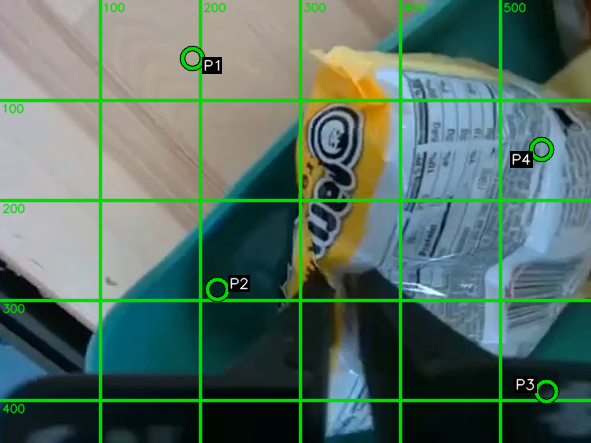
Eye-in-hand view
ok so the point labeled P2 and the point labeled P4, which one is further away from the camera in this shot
the point labeled P2

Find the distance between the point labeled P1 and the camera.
143 millimetres

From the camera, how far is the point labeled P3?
35 millimetres

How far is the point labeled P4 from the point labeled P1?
116 millimetres

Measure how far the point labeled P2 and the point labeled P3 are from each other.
136 millimetres

